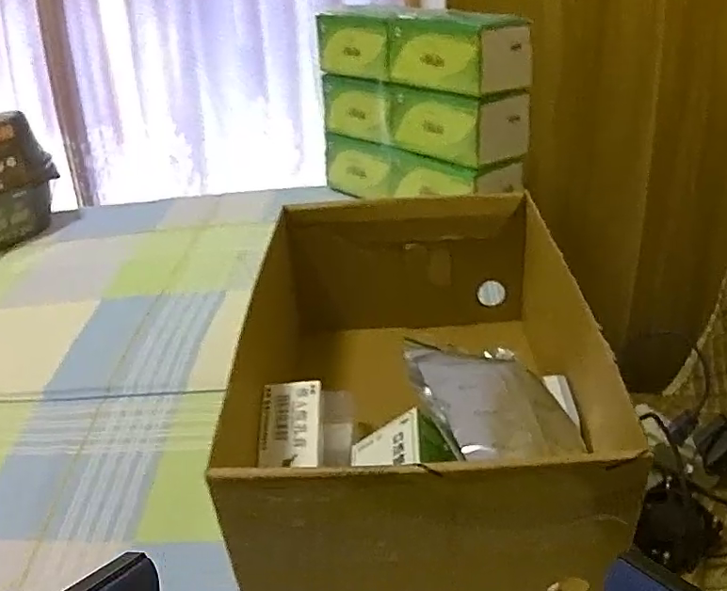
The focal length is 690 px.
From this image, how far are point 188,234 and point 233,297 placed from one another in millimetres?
188

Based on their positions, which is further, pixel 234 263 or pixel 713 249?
pixel 713 249

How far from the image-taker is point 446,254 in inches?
24.21

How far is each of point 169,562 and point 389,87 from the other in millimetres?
587

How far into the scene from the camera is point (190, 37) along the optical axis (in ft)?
5.513

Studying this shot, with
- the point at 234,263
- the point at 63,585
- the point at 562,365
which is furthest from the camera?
the point at 234,263

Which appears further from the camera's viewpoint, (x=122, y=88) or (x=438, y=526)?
(x=122, y=88)

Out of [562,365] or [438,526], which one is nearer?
[438,526]

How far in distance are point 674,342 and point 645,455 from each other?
910mm

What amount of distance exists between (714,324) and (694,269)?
0.108m

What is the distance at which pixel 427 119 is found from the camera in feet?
2.572

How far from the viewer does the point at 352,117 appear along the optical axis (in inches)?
34.50

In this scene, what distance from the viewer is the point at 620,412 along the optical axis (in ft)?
1.170

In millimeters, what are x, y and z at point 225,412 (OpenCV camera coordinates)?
(-72, 60, 362)

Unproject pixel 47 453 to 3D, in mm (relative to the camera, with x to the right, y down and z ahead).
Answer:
(-262, 124, 532)

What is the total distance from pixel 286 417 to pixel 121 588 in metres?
0.353

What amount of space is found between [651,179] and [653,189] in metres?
0.018

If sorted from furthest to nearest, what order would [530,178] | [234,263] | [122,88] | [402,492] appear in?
[122,88], [530,178], [234,263], [402,492]

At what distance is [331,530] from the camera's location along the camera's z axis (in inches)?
12.93

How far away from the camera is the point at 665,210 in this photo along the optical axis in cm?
100.6

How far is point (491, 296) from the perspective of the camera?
637 millimetres

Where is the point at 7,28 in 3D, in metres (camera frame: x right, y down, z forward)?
(-0.900, -0.709, 1.556)

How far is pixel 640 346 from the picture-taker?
112.8 cm
